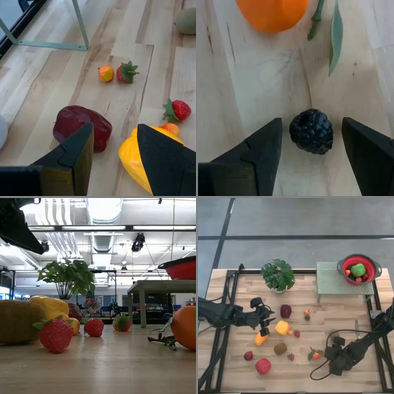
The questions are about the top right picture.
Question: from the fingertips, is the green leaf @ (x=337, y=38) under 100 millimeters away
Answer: Yes

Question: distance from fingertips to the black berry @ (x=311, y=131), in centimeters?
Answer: I'd put it at 2.0 centimeters.

